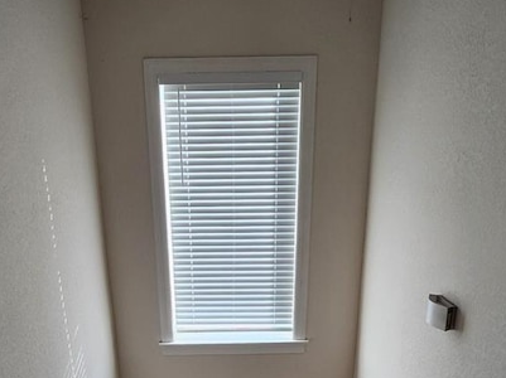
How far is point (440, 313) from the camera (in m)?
1.684
